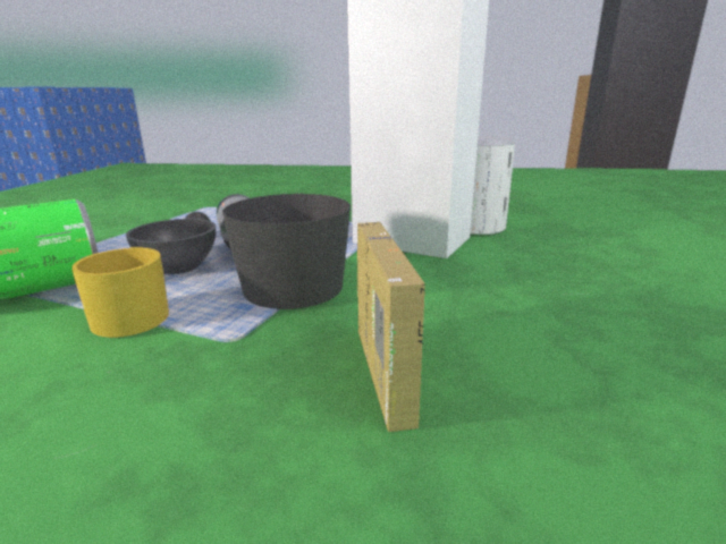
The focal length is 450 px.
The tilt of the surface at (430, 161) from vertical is 0°.
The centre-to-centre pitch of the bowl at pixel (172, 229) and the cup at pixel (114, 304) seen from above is 11 cm.
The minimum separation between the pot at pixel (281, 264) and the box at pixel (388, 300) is 5 cm.
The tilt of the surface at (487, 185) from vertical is 0°.
